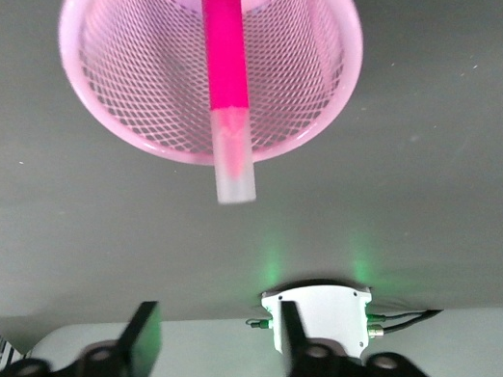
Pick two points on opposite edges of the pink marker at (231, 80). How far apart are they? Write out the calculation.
Real span ≈ 1.4 cm
Edge pixels: (208, 82), (247, 79)
Span in pixels = sqrt((247 - 208)^2 + (82 - 79)^2) = 39 px
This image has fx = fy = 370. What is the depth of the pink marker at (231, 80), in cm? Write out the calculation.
Depth = focal length * real span / span in pixels = 370 * 1.4 / 39 = 13.3 cm
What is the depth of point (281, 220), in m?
0.41
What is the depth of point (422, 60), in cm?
22.9
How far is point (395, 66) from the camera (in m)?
0.23
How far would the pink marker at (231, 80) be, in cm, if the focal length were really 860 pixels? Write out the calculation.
Depth = focal length * real span / span in pixels = 860 * 1.4 / 39 = 30.9 cm
